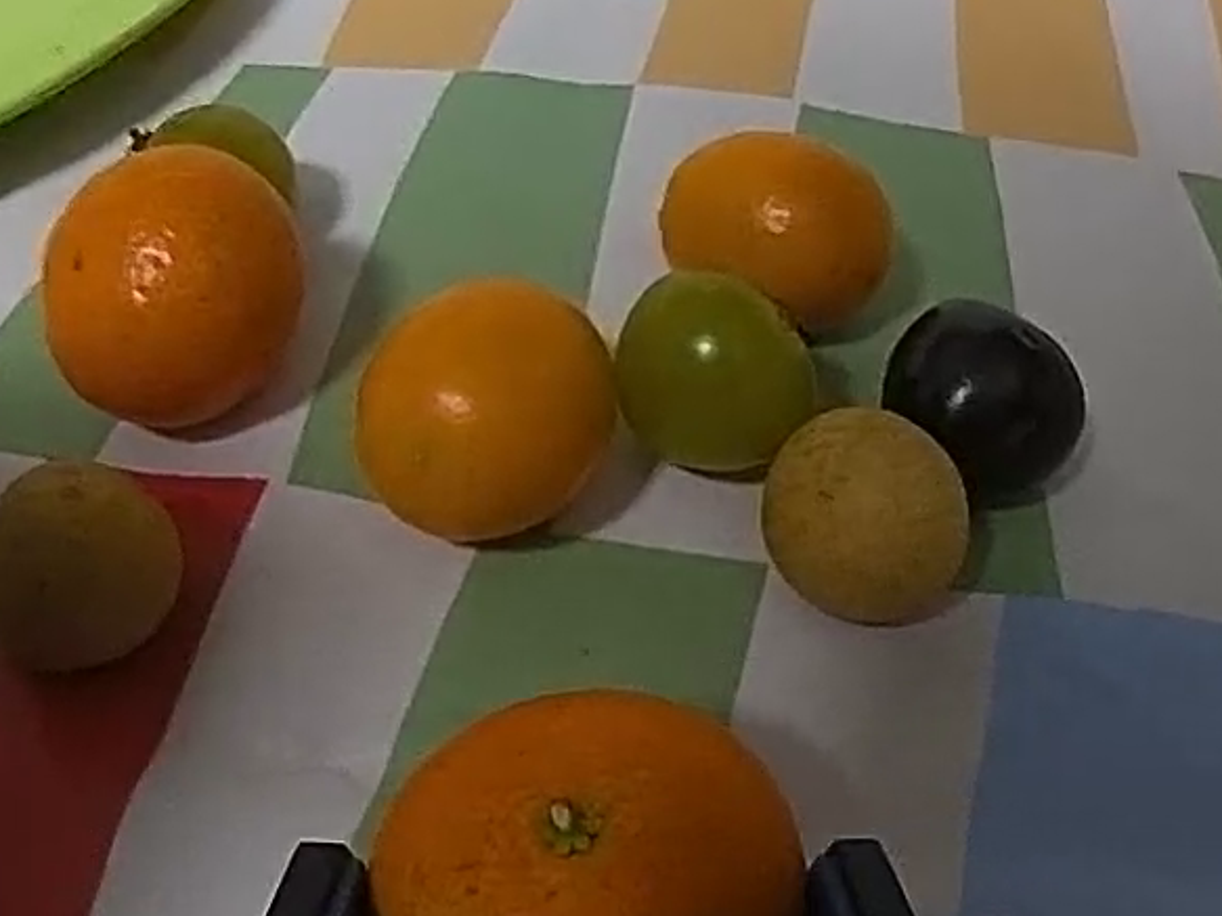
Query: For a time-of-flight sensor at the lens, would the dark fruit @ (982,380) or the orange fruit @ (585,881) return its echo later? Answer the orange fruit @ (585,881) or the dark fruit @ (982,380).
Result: the dark fruit
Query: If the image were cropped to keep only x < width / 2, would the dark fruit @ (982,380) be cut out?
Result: yes
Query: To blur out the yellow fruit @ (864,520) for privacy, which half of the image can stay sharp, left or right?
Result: left
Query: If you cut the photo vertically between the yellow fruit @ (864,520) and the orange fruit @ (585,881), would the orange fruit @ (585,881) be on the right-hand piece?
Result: no
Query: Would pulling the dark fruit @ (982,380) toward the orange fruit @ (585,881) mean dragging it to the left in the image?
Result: yes
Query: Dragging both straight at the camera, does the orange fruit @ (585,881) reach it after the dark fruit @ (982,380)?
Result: no
